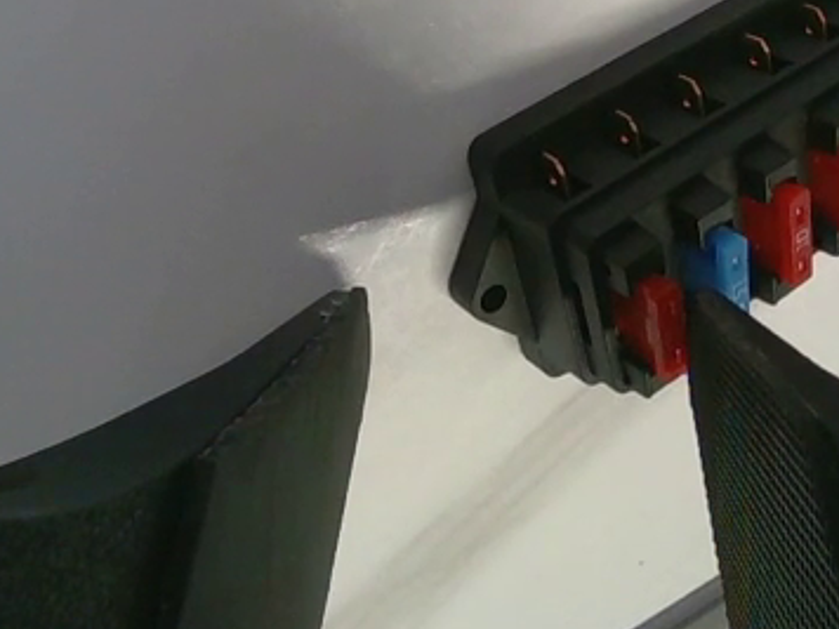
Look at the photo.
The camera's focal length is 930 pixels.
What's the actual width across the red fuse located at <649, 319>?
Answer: 1.1 cm.
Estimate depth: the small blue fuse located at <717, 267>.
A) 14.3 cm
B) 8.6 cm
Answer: A)
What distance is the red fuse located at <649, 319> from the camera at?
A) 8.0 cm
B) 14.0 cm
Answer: B)
